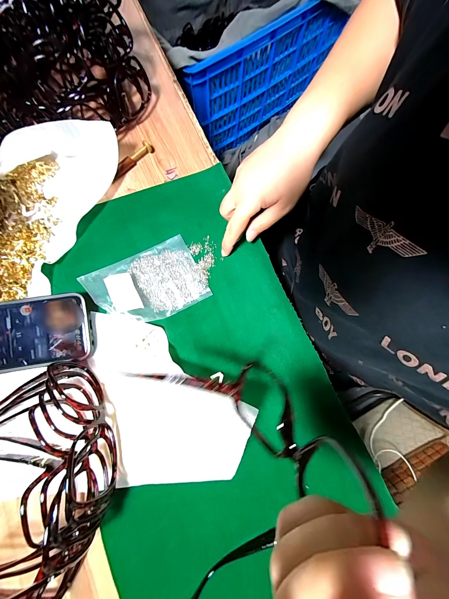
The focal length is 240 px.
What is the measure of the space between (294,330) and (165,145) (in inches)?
12.44

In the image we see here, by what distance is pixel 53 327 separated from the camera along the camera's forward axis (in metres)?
0.27

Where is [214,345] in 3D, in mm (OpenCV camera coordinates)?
(-12, 57, 290)

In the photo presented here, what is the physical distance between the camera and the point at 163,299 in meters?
0.29

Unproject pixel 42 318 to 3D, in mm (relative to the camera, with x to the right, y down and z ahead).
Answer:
(-209, 22, 271)

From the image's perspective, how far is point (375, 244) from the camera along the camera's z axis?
173mm

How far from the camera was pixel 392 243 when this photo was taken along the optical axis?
162 millimetres

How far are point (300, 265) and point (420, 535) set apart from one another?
0.829 ft

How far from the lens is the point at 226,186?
32.3 centimetres

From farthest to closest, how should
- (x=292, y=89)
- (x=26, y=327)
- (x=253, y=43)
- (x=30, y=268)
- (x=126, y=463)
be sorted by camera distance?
(x=292, y=89) > (x=253, y=43) > (x=30, y=268) > (x=26, y=327) > (x=126, y=463)

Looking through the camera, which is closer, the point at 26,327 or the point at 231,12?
the point at 26,327

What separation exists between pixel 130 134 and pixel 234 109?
0.53 meters

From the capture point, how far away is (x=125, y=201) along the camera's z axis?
0.32 metres

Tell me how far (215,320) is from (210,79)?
0.64 meters

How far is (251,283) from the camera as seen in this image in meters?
0.30

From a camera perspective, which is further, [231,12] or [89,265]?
[231,12]

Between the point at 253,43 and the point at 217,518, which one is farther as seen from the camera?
the point at 253,43

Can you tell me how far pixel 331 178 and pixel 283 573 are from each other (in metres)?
0.28

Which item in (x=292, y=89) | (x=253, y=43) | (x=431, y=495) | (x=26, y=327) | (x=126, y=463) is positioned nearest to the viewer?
(x=431, y=495)

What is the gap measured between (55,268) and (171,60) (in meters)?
0.55

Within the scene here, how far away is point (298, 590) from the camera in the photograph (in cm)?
7.0

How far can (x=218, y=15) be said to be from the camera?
856 millimetres

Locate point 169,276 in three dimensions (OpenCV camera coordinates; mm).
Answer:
(-70, -29, 299)
